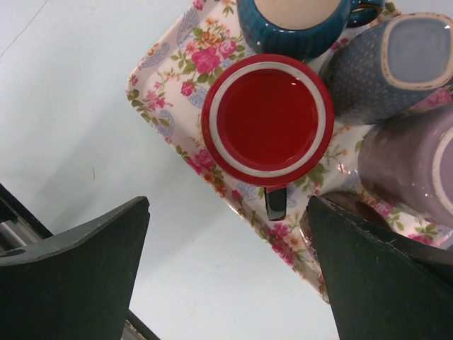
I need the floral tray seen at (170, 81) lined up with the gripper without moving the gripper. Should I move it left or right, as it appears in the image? right
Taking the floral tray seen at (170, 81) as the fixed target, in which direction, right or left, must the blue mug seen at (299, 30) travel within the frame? left
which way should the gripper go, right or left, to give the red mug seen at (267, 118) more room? left
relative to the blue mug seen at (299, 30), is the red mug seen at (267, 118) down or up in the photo down
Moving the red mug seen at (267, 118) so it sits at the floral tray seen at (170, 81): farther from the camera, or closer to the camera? farther
